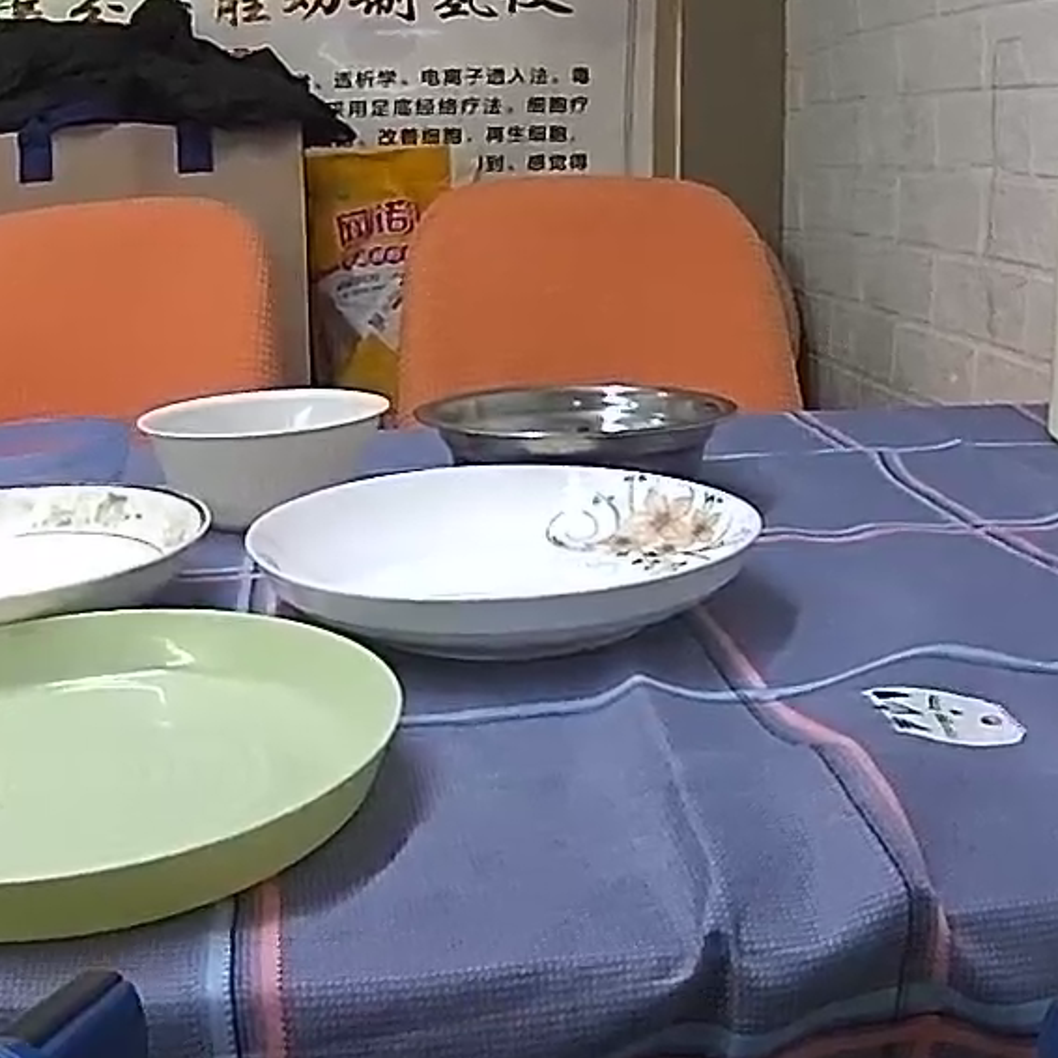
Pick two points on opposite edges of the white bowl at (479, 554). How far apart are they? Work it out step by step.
True span ~ 16.5 cm
Edge pixels: (255, 562), (739, 562)
Apparent span = 739 - 255 = 484 px
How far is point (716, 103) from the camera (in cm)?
165.8
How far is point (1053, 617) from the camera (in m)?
0.47
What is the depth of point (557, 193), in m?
1.26
